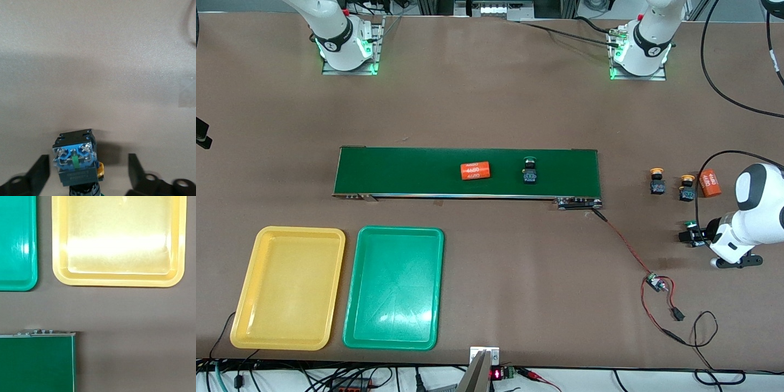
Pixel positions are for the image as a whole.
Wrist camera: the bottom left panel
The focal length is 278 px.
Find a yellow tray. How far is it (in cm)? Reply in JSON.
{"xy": [117, 212], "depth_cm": 57.0}
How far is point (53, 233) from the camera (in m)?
0.545
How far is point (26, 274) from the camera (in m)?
0.571
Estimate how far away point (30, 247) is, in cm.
56.5
